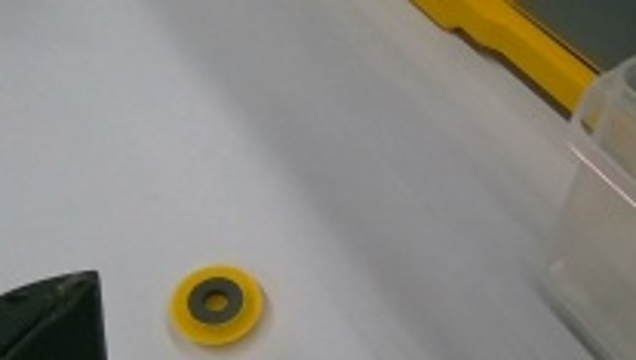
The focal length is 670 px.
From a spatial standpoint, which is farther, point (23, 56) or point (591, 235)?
point (23, 56)

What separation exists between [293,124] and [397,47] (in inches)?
2.75

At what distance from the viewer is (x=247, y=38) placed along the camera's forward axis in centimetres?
31.8

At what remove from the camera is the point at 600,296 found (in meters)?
0.180

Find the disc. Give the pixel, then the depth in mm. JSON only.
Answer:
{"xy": [219, 306], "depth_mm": 221}

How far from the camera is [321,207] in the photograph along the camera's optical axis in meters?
0.252

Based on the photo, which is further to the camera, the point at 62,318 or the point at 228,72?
the point at 228,72

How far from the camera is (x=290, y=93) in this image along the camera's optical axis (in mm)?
294

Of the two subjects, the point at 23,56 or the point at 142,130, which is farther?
the point at 23,56

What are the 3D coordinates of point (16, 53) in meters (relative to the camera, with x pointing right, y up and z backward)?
(-0.132, 0.055, -0.310)

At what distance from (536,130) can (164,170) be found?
0.153 metres

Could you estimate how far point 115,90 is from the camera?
11.59 inches

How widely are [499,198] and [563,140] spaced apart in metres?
0.046

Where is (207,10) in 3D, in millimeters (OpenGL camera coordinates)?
(-52, 80, -332)

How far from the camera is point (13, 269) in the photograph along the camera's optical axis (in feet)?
0.769

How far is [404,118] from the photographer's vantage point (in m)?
0.284

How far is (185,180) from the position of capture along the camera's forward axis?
261mm

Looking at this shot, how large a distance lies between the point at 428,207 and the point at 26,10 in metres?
0.213
